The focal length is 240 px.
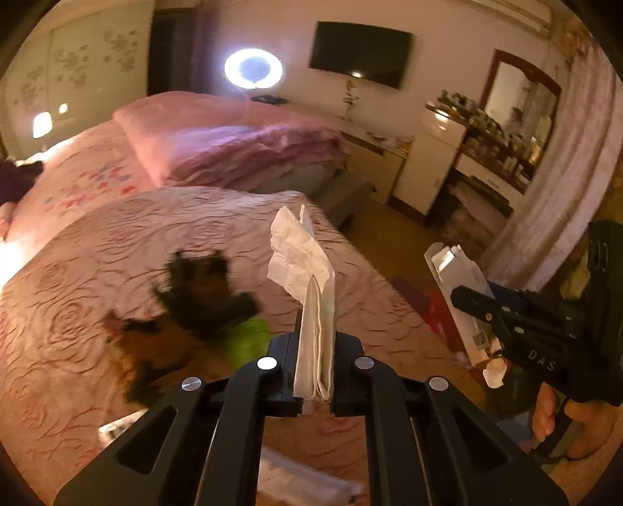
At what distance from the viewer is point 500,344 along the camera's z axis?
12.1cm

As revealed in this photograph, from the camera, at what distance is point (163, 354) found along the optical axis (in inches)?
5.53

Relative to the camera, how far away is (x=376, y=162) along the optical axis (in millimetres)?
1516

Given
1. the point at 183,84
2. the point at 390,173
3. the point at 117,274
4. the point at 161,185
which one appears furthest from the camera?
the point at 183,84

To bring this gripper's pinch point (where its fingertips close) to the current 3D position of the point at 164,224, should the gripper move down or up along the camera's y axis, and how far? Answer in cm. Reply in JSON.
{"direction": "up", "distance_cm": 8.7}

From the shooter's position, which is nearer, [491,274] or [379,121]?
[491,274]

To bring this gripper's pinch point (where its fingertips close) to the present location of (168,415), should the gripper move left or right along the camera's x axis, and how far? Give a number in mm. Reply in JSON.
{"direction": "left", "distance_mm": 41}

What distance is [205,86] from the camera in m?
2.68

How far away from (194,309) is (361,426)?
174mm

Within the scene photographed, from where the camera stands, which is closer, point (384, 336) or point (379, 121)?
point (384, 336)

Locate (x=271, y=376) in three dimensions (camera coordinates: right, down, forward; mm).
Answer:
(-13, 39, 72)

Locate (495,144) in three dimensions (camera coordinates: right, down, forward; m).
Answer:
(1.256, -0.784, 1.131)

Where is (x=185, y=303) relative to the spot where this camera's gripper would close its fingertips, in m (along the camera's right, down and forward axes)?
(-0.097, 0.000, 0.035)

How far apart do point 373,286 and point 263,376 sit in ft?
0.80

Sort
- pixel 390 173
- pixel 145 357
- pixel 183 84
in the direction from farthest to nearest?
pixel 183 84 → pixel 390 173 → pixel 145 357

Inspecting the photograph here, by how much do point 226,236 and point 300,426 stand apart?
0.810 ft

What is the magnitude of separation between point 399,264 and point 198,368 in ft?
3.94

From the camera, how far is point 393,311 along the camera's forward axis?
0.27 metres

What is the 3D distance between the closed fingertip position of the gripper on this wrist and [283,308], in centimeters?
12.3

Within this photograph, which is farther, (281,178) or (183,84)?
(183,84)

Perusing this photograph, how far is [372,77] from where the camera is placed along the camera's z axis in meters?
1.49

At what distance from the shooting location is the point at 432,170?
1301 mm

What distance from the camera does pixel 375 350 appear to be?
0.23 metres

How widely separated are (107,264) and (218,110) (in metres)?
0.99

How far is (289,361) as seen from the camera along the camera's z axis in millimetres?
81

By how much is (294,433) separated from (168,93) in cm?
219.4

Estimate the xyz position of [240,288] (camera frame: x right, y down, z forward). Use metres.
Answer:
(-0.078, 0.032, 0.255)
